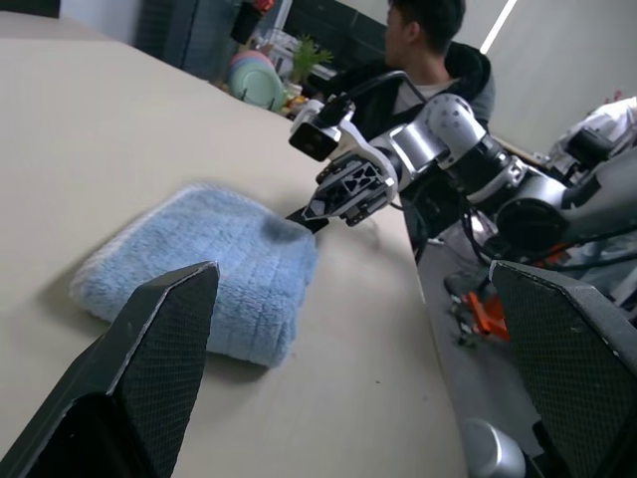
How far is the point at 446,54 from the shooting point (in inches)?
37.51

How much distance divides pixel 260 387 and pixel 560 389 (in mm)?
167

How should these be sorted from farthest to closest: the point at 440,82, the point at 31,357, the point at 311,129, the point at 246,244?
the point at 440,82 > the point at 311,129 > the point at 246,244 > the point at 31,357

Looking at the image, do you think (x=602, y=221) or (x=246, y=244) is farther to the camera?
(x=602, y=221)

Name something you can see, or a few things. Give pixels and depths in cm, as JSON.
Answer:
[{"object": "person", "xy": [439, 51], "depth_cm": 94.0}]

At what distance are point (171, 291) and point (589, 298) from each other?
7.9 centimetres

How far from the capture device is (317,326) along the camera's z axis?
0.923 ft

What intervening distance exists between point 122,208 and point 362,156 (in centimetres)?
20.5

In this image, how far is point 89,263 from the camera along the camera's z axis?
211 mm

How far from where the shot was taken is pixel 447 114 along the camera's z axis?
39.5 centimetres

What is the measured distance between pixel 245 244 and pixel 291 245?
3.8cm

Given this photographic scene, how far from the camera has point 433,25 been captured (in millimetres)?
909

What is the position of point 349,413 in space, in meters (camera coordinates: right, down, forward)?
(0.017, 0.100, 0.225)

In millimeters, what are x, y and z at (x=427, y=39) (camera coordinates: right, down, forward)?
(253, -478, 925)

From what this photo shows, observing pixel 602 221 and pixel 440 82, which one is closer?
pixel 602 221

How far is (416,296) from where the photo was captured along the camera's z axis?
385 mm

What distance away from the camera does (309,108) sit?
14.11 inches

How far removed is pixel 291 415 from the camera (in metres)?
0.205
